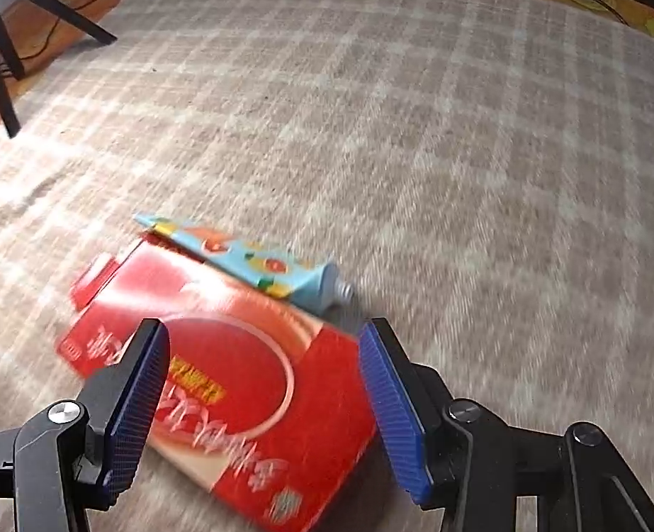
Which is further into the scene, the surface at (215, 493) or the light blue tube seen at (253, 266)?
The light blue tube seen at (253, 266), I'd say.
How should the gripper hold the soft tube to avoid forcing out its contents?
Grip it gently, without squeezing hard.
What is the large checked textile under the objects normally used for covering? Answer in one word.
Floor
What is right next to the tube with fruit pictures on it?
A red carton is right next to the tube.
